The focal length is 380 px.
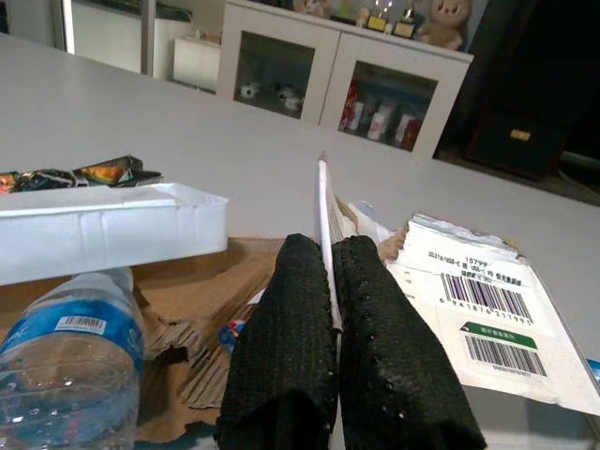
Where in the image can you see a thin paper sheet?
(325, 216)

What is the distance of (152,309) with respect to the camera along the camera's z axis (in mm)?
200

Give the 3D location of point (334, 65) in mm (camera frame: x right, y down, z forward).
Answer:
(105, -433, 1051)

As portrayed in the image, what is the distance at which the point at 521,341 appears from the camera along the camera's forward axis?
12.6 centimetres

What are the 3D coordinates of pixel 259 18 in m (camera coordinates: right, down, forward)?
(-0.103, -0.563, 1.051)

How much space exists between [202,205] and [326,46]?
94.0cm

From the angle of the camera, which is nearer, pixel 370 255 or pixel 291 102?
pixel 370 255

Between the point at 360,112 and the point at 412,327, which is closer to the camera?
the point at 412,327

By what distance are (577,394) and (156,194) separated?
9.07 inches

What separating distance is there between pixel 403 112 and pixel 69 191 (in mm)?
979

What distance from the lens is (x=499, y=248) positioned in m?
0.164

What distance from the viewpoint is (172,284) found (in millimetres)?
222

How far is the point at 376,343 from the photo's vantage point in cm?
6.0

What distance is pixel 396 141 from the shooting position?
111.0 centimetres

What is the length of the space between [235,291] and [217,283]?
0.012 metres

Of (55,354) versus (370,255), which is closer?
(370,255)

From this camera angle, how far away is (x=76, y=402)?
0.119 metres

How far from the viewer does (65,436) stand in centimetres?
11.5
